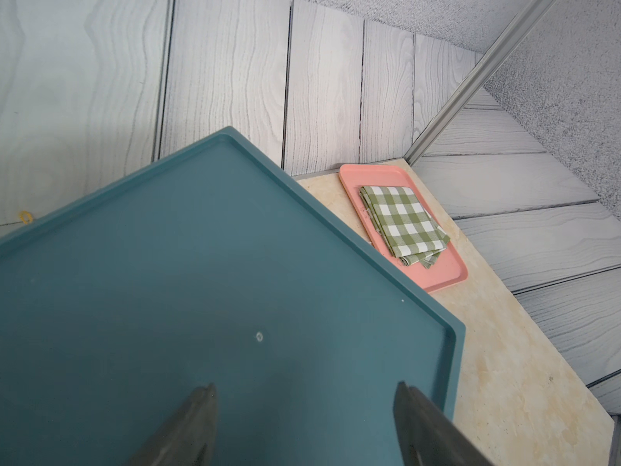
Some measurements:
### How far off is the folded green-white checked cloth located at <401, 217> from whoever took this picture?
0.559 m

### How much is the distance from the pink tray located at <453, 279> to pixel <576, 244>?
0.271 m

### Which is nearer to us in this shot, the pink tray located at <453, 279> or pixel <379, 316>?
Pixel <379, 316>

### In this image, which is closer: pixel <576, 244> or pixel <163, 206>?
Pixel <163, 206>

